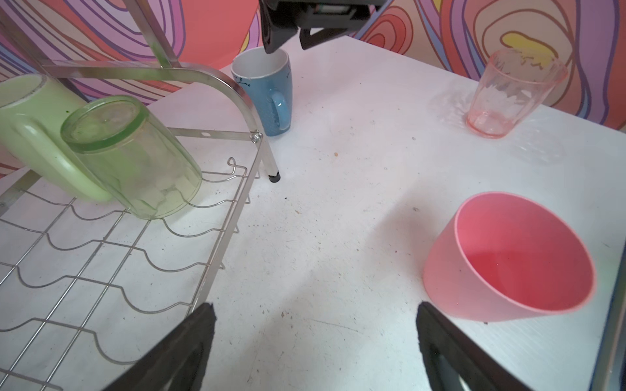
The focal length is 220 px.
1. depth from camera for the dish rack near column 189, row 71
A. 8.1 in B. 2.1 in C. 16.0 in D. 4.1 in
A. 8.1 in
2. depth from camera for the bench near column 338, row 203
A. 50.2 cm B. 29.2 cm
B. 29.2 cm
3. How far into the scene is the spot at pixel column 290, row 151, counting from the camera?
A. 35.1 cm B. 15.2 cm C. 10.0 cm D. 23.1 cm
A. 35.1 cm
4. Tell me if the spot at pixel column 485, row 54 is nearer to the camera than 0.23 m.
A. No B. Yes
A. No
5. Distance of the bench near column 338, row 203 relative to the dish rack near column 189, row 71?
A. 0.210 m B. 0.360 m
A. 0.210 m
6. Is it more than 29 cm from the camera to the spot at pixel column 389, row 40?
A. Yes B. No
A. Yes
